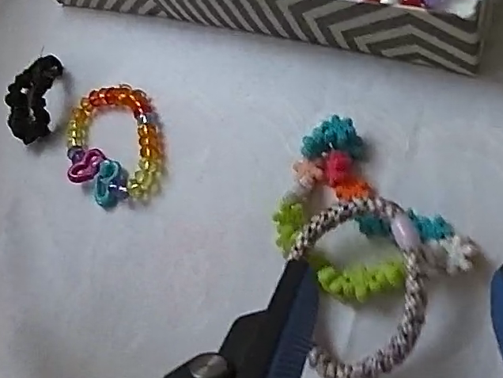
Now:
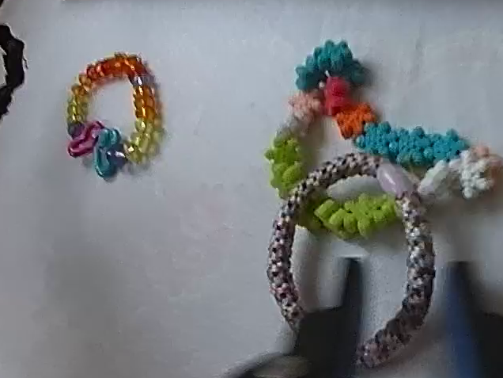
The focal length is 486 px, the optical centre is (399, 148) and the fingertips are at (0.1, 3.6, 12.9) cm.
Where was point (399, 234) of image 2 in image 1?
[392, 296]
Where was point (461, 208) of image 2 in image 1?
[444, 284]
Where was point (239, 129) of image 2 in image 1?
[242, 182]
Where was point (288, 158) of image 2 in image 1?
[293, 222]
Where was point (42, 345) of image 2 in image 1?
[32, 358]
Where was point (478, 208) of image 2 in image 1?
[457, 286]
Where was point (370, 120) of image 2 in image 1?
[367, 195]
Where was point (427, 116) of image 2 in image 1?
[417, 195]
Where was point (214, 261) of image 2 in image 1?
[214, 301]
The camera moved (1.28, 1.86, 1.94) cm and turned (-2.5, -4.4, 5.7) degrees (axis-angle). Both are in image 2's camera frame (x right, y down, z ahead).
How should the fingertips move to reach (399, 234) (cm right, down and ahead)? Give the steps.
Match in image 1: (392, 296)
Lens distortion: too large to triangulate
Depth ≈ 14.4 cm
Right of the camera = (x - centre x) * depth / focal length = (399 - 399) * 14.4 / 486 = 0.0 cm
Down from the camera = (y - centre y) * depth / focal length = (234 - 148) * 14.4 / 486 = 2.5 cm
Offset = (right, down, depth) - fingertips = (0.0, 2.5, 14.4) - (0.1, 3.6, 12.9) = (-0.1, -1.1, 1.5) cm
Between the fingers? no
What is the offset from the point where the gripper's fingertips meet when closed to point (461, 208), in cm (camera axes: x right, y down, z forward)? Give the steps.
Match in image 1: (444, 284)
Lens distortion: small
Without the rotation = (444, 284) rotated by (2.5, 4.4, -5.7) degrees = (494, 256)
Disparity in y = 256 - 208 = 48 px
Pixels from centre = 256 - 148 = 108 px
Depth = (focal length * move down - pixels from centre * move ahead) / disparity = (486 * 1.86 - 108 * 1.94) / 48 = (903.96 - 209.52) / 48 = 694.44 / 48 = 14.5 cm
Right of the camera = (x - centre x) * depth / focal length = (461 - 399) * 14.5 / 486 = 1.8 cm
Down from the camera = (y - centre y) * depth / focal length = (208 - 148) * 14.5 / 486 = 1.8 cm
Offset = (right, down, depth) - fingertips = (1.8, 1.8, 14.5) - (0.1, 3.6, 12.9) = (1.7, -1.8, 1.6) cm
Between the fingers? no
